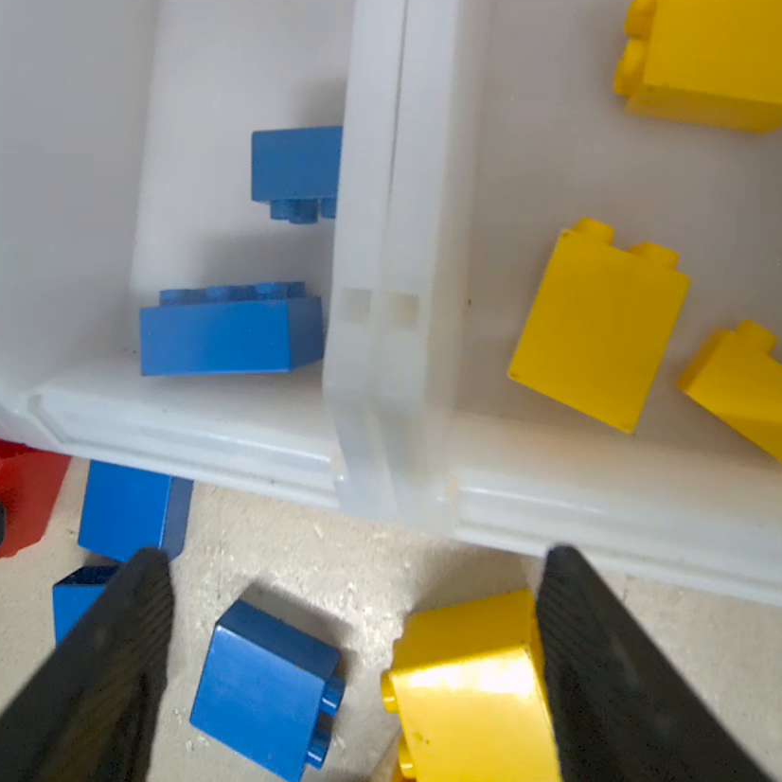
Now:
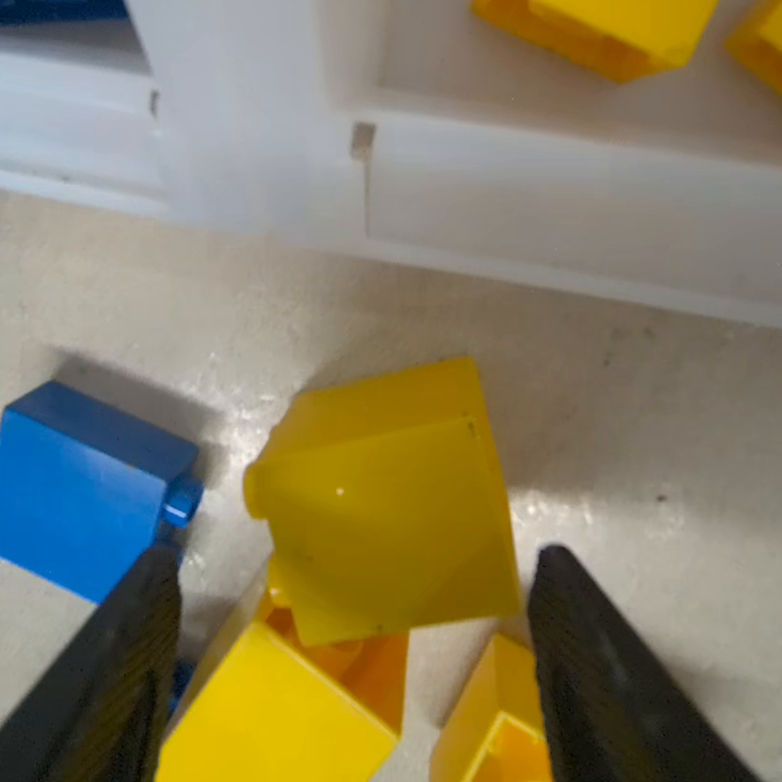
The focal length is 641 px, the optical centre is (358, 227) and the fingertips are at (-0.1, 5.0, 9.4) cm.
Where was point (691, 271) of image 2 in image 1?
[651, 558]
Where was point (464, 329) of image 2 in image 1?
[522, 570]
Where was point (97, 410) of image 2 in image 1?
[272, 624]
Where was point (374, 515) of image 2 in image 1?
[469, 712]
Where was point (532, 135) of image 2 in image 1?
[546, 485]
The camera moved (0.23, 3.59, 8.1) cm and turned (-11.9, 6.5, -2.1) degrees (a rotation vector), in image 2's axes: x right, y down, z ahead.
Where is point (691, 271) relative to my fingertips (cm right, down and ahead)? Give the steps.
Same point in image 1: (651, 558)
Lens distortion: small
Without the rotation = (651, 558) rotated by (11.9, -6.5, 2.1) degrees = (540, 402)
Parallax in x = 540 - 691 = -151 px
Pixels from centre = 540 - 358 = 182 px
Depth = (focal length · move right - pixels from centre · move ahead) / parallax = (641 · 0.23 - 182 · 8.1) / (-151) = (147.43 - 1474.2) / (-151) = -1326.77 / (-151) = 8.8 cm
Right of the camera = (x - centre x) · depth / focal length = (691 - 358) · 8.8 / 641 = 4.6 cm
Down from the camera = (y - centre y) · depth / focal length = (271 - 227) · 8.8 / 641 = 0.6 cm
From the fingertips = (right, down, depth) - fingertips = (4.6, 0.6, 8.8) - (-0.1, 5.0, 9.4) = (4.7, -4.4, -0.6) cm
Would the fingertips close on that exact spot? no
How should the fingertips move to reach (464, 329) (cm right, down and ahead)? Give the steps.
Same point in image 1: (522, 570)
Lens distortion: small, but non-square pixels can throw off triangulation
Estimated depth ≈ 13.3 cm
Right of the camera = (x - centre x) · depth / focal length = (464 - 358) · 13.3 / 641 = 2.2 cm
Down from the camera = (y - centre y) · depth / focal length = (329 - 227) · 13.3 / 641 = 2.1 cm
From the fingertips = (right, down, depth) - fingertips = (2.2, 2.1, 13.3) - (-0.1, 5.0, 9.4) = (2.3, -2.9, 3.9) cm
Would the fingertips close on that exact spot? no
